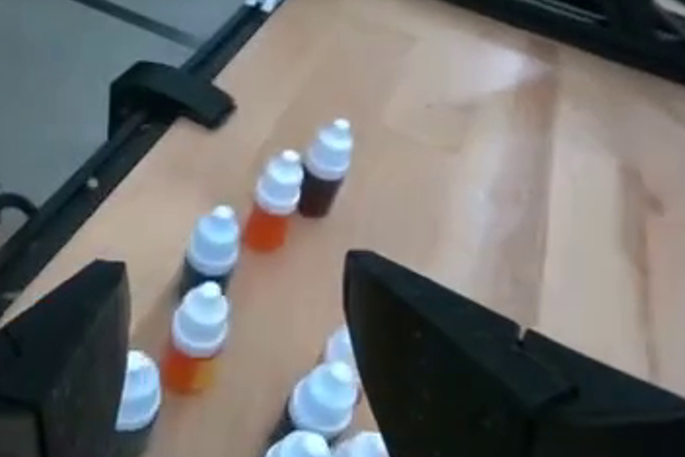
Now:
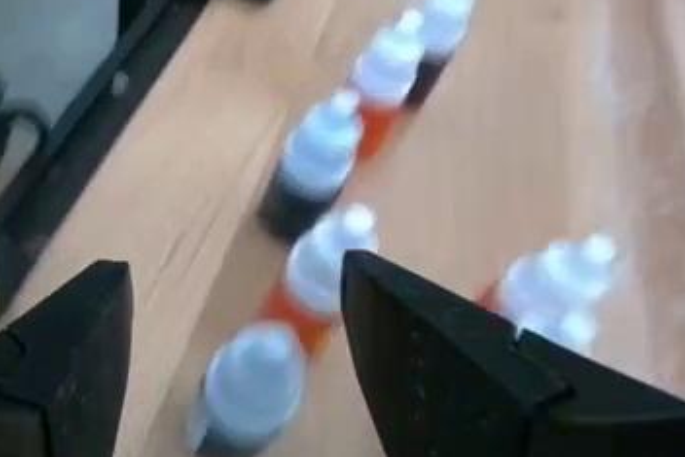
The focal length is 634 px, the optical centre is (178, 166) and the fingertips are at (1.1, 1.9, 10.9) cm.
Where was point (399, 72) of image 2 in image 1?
[288, 189]
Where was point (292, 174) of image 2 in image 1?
[197, 258]
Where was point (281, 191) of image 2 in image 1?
[189, 270]
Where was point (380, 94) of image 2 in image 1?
[273, 204]
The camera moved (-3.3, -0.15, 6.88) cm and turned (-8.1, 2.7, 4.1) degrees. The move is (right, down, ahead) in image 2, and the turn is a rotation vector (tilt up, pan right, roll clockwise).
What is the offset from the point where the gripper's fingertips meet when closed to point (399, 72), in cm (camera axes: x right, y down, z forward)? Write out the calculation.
Match in image 1: (288, 189)
Lens distortion: small
Corrected for the turn = (288, 189) rotated by (8.1, -2.7, -4.1) degrees = (256, 92)
Shift in x = 256 - 399 = -143 px
Pixels from centre = 256 - 178 = 78 px
Depth = (focal length * move right - pixels from centre * move ahead) / shift = (634 * (-3.3) - 78 * 6.88) / (-143) = (-2092.2 - 536.64) / (-143) = -2628.84 / (-143) = 18.4 cm
Right of the camera = (x - centre x) * depth / focal length = (399 - 178) * 18.4 / 634 = 6.4 cm
Down from the camera = (y - centre y) * depth / focal length = (72 - 166) * 18.4 / 634 = -2.7 cm
From the fingertips = (right, down, depth) - fingertips = (6.4, -2.7, 18.4) - (1.1, 1.9, 10.9) = (5.3, -4.6, 7.5) cm
Is that point where the fingertips would close? no
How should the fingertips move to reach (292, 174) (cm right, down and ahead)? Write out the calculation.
Match in image 1: (197, 258)
Lens distortion: small
Corrected for the turn = (197, 258) rotated by (8.1, -2.7, -4.1) degrees = (170, 167)
Shift in x = 170 - 292 = -122 px
Pixels from centre = 170 - 178 = -8 px
Depth = (focal length * move right - pixels from centre * move ahead) / shift = (634 * (-3.3) - (-8) * 6.88) / (-122) = (-2092.2 - (-55.04)) / (-122) = -2037.16 / (-122) = 16.7 cm
Right of the camera = (x - centre x) * depth / focal length = (292 - 178) * 16.7 / 634 = 3.0 cm
Down from the camera = (y - centre y) * depth / focal length = (174 - 166) * 16.7 / 634 = 0.2 cm
From the fingertips = (right, down, depth) - fingertips = (3.0, 0.2, 16.7) - (1.1, 1.9, 10.9) = (1.9, -1.7, 5.8) cm
Is that point where the fingertips would close? no
